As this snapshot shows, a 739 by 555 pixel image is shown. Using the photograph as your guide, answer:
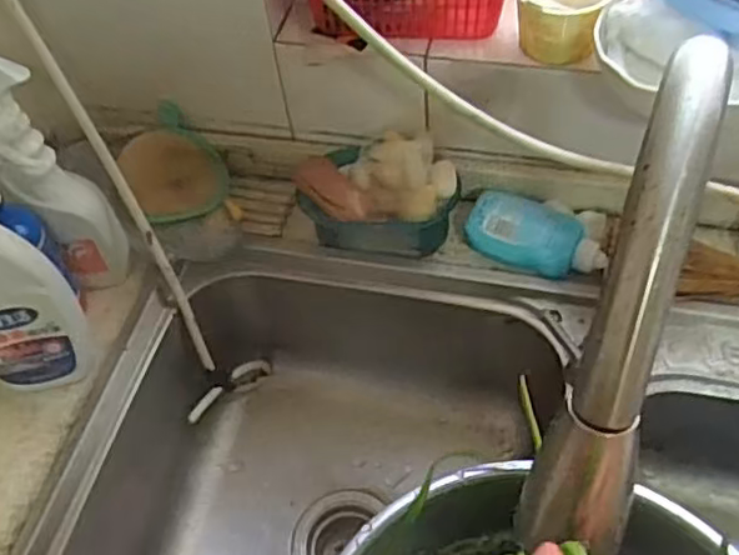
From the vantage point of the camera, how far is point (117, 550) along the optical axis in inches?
27.77

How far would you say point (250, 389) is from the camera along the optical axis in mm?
869

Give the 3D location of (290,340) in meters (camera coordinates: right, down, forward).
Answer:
(-0.092, 0.073, 0.889)

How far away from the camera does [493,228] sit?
71.9cm

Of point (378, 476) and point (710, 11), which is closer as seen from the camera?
point (710, 11)

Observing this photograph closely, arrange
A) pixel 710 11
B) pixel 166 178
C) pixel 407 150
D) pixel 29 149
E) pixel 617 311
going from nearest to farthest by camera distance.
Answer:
pixel 617 311 → pixel 710 11 → pixel 29 149 → pixel 407 150 → pixel 166 178

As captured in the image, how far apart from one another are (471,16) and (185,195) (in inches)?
13.22

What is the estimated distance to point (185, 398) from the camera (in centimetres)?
77.2

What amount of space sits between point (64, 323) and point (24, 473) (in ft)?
0.43

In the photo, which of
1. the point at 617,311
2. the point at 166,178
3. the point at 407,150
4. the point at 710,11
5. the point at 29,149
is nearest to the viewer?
the point at 617,311

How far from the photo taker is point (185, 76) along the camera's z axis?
87.2 cm

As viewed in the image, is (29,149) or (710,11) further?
(29,149)

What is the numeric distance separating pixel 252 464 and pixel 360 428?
123 mm

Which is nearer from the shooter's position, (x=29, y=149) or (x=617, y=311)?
(x=617, y=311)

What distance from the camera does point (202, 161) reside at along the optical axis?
2.647ft

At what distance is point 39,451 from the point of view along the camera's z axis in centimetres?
65.5

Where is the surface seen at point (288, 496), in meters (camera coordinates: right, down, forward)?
(-0.086, 0.233, 0.814)

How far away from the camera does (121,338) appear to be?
0.71m

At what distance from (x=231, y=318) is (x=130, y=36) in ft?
1.08

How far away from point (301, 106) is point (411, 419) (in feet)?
1.17

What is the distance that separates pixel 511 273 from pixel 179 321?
32.5 cm

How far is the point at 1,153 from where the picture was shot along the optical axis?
60.2 centimetres

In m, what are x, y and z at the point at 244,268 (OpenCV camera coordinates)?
(-0.126, -0.009, 0.767)
